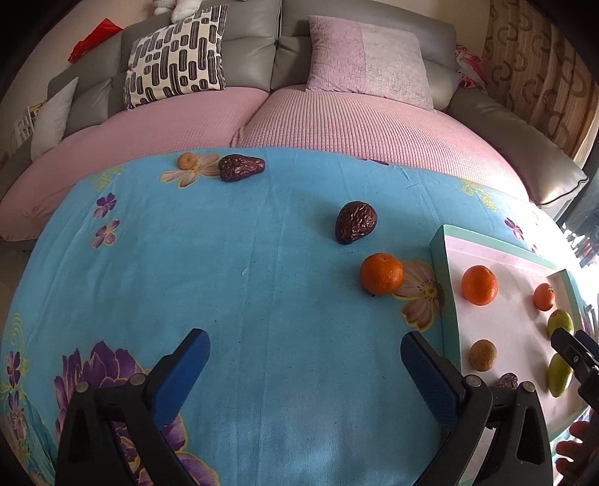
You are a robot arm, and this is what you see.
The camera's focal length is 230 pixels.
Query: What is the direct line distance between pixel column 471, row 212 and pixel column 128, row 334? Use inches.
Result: 16.2 inches.
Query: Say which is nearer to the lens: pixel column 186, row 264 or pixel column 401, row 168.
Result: Pixel column 186, row 264.
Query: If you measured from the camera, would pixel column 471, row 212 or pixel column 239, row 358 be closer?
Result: Pixel column 239, row 358.
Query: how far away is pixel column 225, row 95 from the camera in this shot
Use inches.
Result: 20.1 inches.
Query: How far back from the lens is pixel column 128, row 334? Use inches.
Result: 5.5 inches.
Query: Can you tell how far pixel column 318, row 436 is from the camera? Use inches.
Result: 4.6 inches.
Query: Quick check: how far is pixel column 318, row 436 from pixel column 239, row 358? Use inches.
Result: 3.0 inches.
